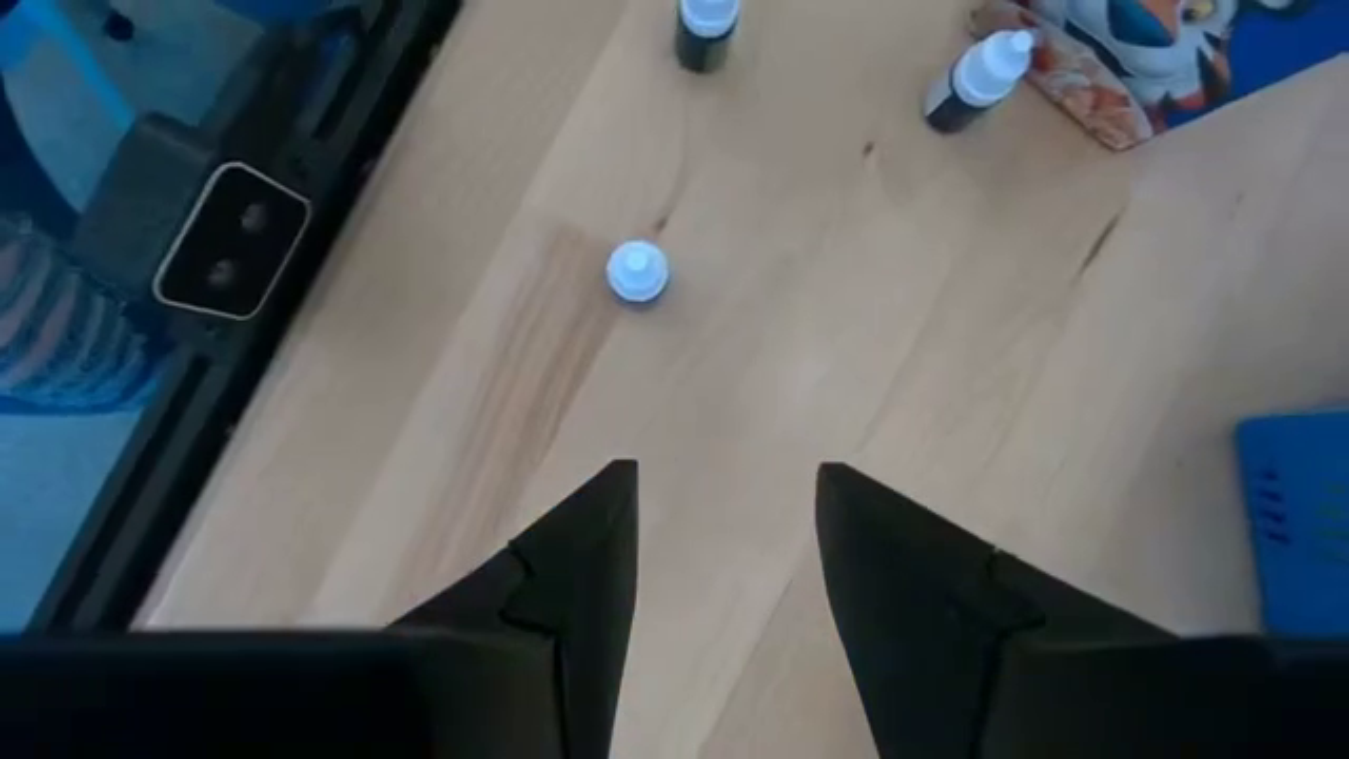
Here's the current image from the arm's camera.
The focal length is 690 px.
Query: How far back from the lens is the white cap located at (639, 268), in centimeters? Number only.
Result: 19.3
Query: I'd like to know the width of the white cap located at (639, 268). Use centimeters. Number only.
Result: 1.9
